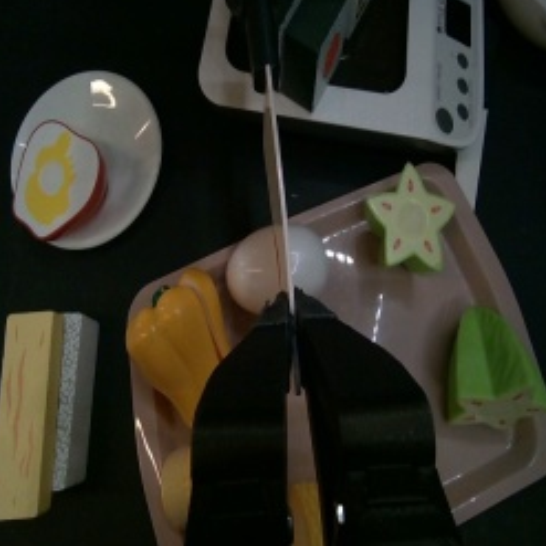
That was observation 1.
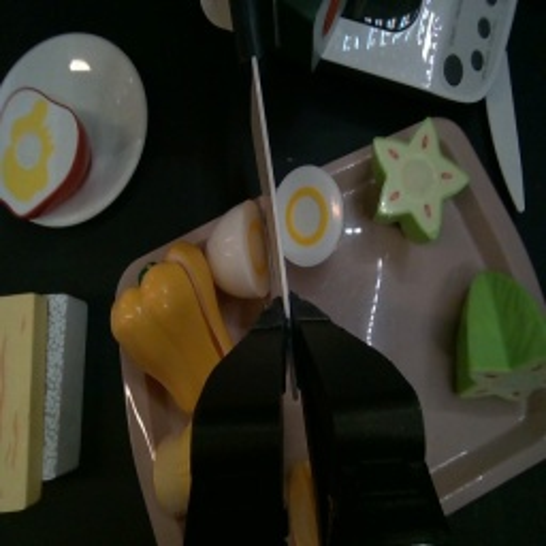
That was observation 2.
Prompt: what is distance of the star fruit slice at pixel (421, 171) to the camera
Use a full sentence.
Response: The star fruit slice at pixel (421, 171) appears at a camera distance of 18.6 centimeters.

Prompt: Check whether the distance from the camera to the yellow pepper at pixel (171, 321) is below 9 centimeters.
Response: nope

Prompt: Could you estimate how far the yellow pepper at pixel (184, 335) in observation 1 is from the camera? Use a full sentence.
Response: The depth at the yellow pepper at pixel (184, 335) in observation 1 is 17.9 centimeters.

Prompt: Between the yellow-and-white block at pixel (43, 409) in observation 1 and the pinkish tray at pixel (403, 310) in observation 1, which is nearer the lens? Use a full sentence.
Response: Comparing the pinkish tray at pixel (403, 310) in observation 1 with the yellow-and-white block at pixel (43, 409) in observation 1, the nearer to the camera is the yellow-and-white block.

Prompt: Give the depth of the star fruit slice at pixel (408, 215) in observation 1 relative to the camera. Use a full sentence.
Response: Measured from the camera, the star fruit slice at pixel (408, 215) in observation 1 is 21.0 centimeters away.

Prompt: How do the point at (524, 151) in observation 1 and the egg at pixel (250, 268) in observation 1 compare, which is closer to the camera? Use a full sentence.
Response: Of the point at (524, 151) in observation 1 and the egg at pixel (250, 268) in observation 1, the camera is closer to the egg at pixel (250, 268) in observation 1.

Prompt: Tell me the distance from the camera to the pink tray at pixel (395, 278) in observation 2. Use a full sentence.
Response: Relative to the camera, the pink tray at pixel (395, 278) in observation 2 sits at a depth of 20.3 centimeters.

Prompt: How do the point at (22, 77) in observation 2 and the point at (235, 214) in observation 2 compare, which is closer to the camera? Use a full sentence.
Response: Depth-wise, of the point at (22, 77) in observation 2 and the point at (235, 214) in observation 2, the nearer is the point at (235, 214) in observation 2.

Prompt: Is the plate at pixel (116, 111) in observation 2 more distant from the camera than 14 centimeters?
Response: yep

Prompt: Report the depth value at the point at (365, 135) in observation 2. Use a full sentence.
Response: The camera is separated from the point at (365, 135) in observation 2 by 22.5 centimeters.

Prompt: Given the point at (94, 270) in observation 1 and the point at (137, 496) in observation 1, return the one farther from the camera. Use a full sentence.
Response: Comparing the point at (94, 270) in observation 1 with the point at (137, 496) in observation 1, the object at greater depth is the point at (94, 270) in observation 1.

